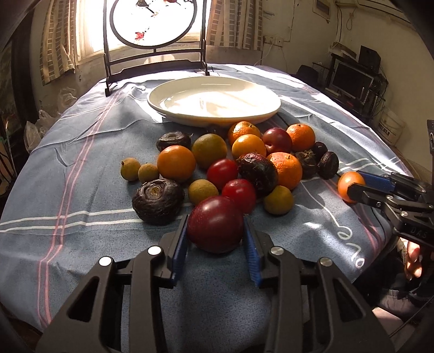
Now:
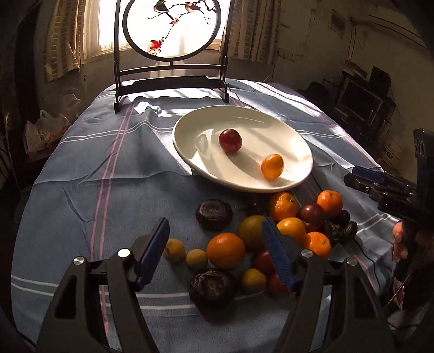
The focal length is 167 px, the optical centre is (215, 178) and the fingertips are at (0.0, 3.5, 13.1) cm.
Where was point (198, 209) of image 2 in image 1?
[159, 138]
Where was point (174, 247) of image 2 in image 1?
[128, 162]
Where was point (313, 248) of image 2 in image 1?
[275, 162]
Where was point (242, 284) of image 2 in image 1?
[189, 192]
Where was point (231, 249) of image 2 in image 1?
[178, 155]
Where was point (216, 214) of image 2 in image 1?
[174, 138]
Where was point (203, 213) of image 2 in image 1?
[162, 139]
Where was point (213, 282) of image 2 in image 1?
[156, 187]
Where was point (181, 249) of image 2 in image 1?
[135, 165]
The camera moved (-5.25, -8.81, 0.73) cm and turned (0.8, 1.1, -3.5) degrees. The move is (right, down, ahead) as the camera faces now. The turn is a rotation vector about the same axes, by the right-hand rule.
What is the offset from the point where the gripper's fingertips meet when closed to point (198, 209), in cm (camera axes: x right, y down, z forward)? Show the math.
In image 1: (159, 138)
Lens distortion: small
Corrected for the turn = (159, 138) rotated by (-0.8, -1.1, 3.5) degrees = (158, 137)
Parallax in y = 137 − 209 = -72 px
Pixels from centre = 137 − 178 = -41 px
Depth = (focal length × move down − pixels from centre × move ahead) ÷ parallax = (167 × (-8.81) − (-41) × 0.73) ÷ (-72) = (-1471.27 − (-29.93)) ÷ (-72) = -1441.34 ÷ (-72) = 20.0 cm
Right of the camera = (x − centre x) × depth ÷ focal length = (198 − 215) × 20.0 ÷ 167 = -2.0 cm
Down from the camera = (y − centre y) × depth ÷ focal length = (209 − 178) × 20.0 ÷ 167 = 3.7 cm
From the fingertips = (right, down, depth) − fingertips = (-2.0, 3.7, 20.0) − (0.0, 3.5, 13.1) = (-2.0, 0.2, 6.9) cm
Between the fingers? no
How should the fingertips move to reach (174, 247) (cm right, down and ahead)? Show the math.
In image 1: (128, 162)
Lens distortion: too large to triangulate
Depth by eye ≈ 15.0 cm
Right of the camera ≈ -4.0 cm
Down from the camera ≈ 6.7 cm
From the fingertips = (right, down, depth) − fingertips = (-4.0, 6.7, 15.0) − (0.0, 3.5, 13.1) = (-4.0, 3.2, 1.9) cm
Between the fingers? no
